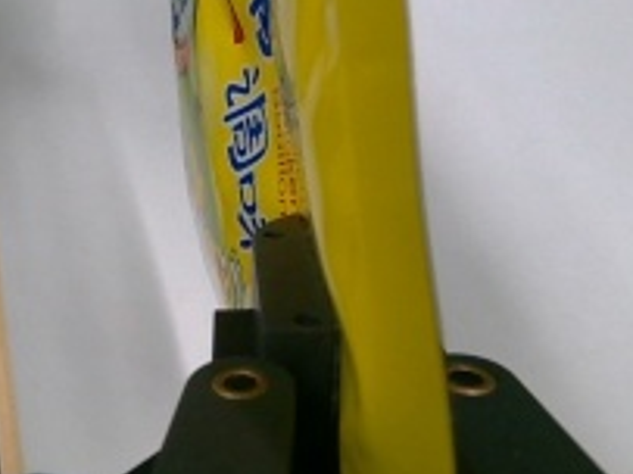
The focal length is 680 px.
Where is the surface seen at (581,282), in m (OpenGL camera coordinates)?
(0.119, -0.020, -0.319)

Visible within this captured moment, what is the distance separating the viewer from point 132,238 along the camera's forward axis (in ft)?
1.075

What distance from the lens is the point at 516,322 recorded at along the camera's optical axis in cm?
31.1

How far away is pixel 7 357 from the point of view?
0.304 metres

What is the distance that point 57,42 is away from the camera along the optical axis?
0.383 meters

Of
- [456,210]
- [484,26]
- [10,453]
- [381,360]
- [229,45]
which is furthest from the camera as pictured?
[484,26]

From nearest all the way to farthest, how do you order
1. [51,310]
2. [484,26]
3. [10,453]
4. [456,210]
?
[10,453]
[51,310]
[456,210]
[484,26]

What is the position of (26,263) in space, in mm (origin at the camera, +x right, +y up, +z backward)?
(-143, -13, -321)

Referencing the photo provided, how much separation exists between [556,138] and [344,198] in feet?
1.031

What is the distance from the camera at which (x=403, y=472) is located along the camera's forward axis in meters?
0.064

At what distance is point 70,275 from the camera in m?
0.319

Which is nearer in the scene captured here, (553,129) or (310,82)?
(310,82)

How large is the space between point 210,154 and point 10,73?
269 millimetres

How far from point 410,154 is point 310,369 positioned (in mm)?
29

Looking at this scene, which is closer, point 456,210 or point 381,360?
point 381,360

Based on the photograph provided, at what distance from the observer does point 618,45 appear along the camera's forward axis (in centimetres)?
38.1

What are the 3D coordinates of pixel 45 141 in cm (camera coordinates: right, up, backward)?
(-14.7, 5.1, -35.2)

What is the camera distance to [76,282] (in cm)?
31.7

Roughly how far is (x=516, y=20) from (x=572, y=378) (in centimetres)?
20.3

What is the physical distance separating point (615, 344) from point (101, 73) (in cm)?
29.4

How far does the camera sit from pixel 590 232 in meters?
0.330

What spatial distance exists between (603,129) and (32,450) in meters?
0.313

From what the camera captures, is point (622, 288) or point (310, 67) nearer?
point (310, 67)
